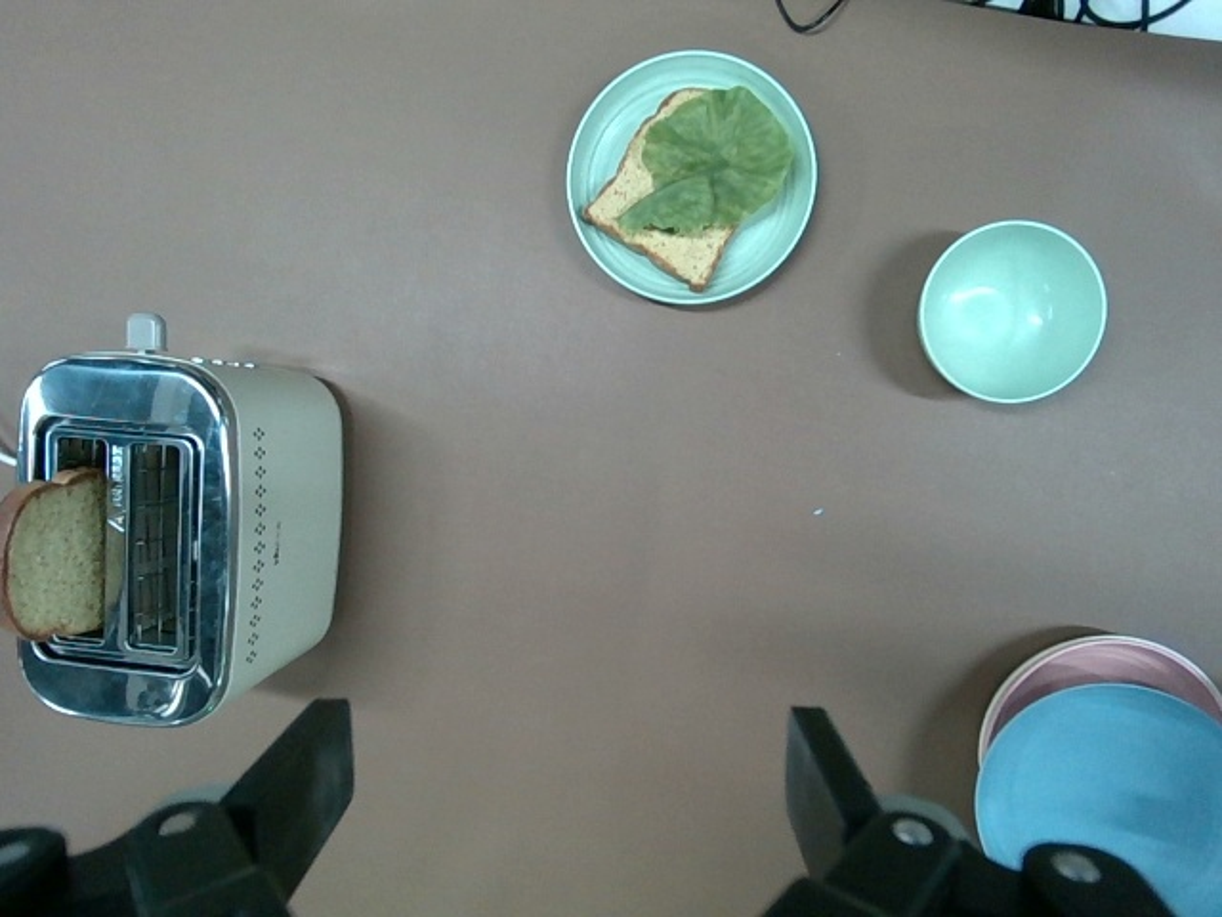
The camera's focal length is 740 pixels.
Dragging the green bowl located at 1012,319 to the left in the image: toward the centre or away from the centre?
=> Toward the centre.
Poking the toaster located at 218,453 so it moves away from the image's vertical centre line: left or right side?
=> Right.
From which side should air be blown at the green bowl located at 1012,319 to move it toward the photo's middle, right or left?
=> Right.
